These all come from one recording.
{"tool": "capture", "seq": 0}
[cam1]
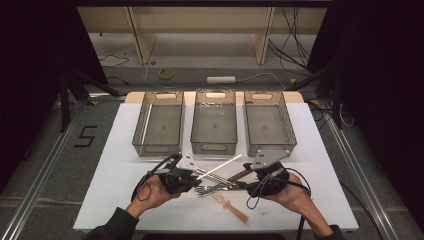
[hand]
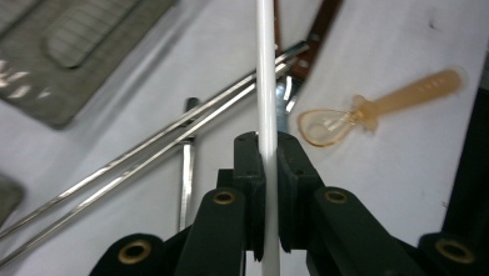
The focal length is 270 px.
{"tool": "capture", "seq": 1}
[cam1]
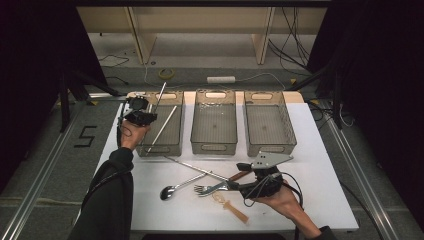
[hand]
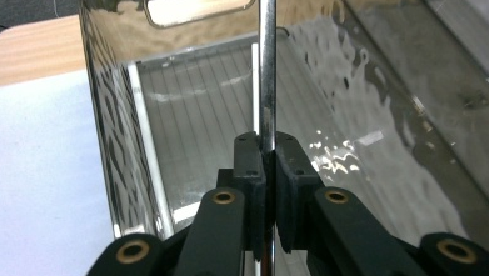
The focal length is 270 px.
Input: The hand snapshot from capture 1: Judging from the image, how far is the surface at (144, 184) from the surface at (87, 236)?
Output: The estimated distance from the surface at (87, 236) to the surface at (144, 184) is 4.9 cm.
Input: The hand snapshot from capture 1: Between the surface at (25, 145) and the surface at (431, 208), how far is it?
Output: Going straight from the surface at (431, 208) to the surface at (25, 145) covers 26.8 cm.
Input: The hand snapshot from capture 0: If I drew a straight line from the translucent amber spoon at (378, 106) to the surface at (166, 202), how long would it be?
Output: The Euclidean distance from the translucent amber spoon at (378, 106) to the surface at (166, 202) measures 15.7 cm.
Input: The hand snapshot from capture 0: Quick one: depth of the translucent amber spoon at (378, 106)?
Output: By my estimate, the translucent amber spoon at (378, 106) is 18.9 cm from the camera.
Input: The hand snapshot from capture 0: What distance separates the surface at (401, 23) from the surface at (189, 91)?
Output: Straight-line distance, the surface at (401, 23) to the surface at (189, 91): 18.4 cm.
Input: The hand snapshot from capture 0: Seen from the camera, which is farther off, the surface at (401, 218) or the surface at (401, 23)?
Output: Of the surface at (401, 218) and the surface at (401, 23), the more distant from the viewpoint is the surface at (401, 23).
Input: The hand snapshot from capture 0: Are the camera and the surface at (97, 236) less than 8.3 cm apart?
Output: No.
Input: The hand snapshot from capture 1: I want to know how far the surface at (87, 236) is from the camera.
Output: The depth of the surface at (87, 236) is 17.1 cm.
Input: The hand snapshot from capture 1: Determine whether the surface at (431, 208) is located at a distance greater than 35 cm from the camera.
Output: No.
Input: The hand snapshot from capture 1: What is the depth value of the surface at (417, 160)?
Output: Along the camera's viewing axis, the surface at (417, 160) is 14.6 cm out.
